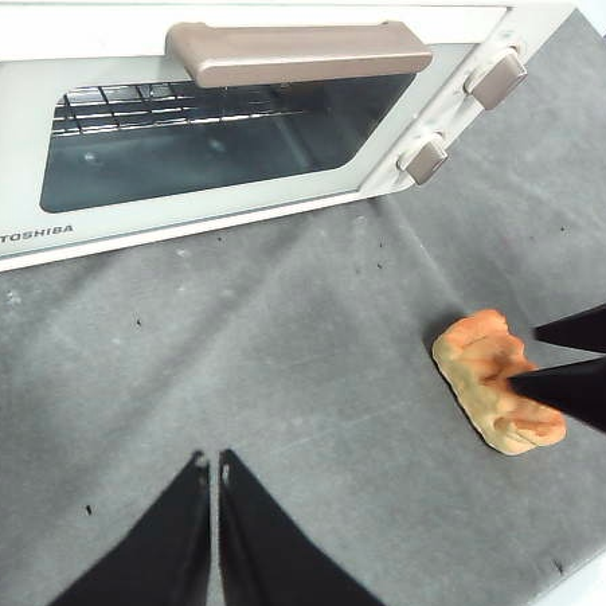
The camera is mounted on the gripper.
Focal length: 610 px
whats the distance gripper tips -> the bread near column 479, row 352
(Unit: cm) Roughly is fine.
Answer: Approximately 36 cm.
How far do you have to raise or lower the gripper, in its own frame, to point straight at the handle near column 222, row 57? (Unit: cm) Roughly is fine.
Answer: 9 cm up.
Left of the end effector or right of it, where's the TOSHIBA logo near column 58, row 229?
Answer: Left.
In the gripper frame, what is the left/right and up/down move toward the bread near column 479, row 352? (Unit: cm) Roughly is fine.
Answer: 19 cm right, then 10 cm down.
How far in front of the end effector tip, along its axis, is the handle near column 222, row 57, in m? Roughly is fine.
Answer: Approximately 0.15 m.
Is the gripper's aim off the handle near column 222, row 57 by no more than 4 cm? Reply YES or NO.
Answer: NO.
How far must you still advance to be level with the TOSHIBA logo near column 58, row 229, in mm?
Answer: Approximately 224 mm.
